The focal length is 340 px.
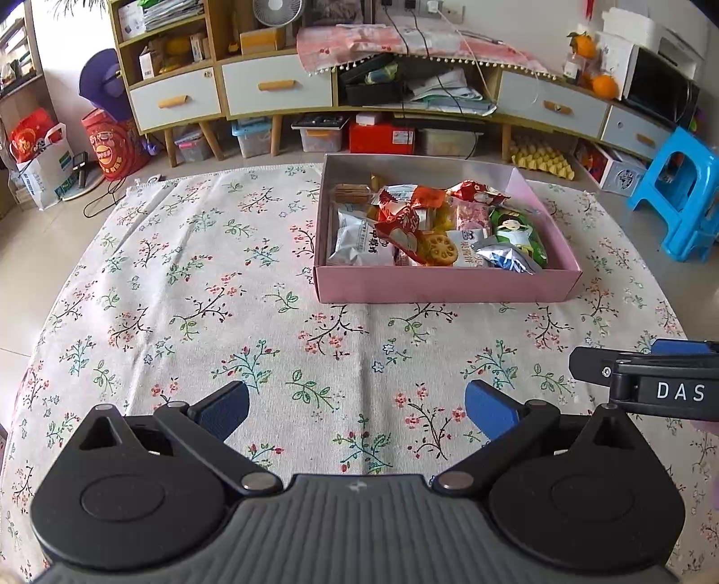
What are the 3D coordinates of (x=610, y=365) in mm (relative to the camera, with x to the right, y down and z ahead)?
(125, 30, 128)

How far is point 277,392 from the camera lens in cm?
23.9

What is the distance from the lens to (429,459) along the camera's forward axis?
0.209 metres

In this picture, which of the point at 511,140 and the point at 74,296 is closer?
the point at 74,296

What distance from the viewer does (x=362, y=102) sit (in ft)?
3.082

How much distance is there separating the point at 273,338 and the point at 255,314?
0.033 m

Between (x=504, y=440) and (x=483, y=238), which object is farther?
(x=483, y=238)

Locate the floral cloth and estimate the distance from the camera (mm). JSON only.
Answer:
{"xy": [202, 291], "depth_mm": 300}

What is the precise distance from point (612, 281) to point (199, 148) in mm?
1333

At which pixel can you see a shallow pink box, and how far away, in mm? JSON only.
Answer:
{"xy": [444, 284], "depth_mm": 271}

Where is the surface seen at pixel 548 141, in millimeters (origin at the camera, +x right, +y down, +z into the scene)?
(867, -739, 1196)

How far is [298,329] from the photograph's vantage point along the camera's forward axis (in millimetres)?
273

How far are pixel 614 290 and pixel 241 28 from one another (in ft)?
4.085

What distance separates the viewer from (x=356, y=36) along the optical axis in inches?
31.03

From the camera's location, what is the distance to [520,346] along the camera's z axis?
0.265m

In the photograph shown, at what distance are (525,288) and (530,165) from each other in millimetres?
1092

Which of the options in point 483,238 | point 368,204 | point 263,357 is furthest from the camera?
point 368,204

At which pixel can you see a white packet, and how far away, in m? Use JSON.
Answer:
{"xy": [359, 243], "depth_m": 0.284}

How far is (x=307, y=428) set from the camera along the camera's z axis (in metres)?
0.222

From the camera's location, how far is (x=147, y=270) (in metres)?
0.320
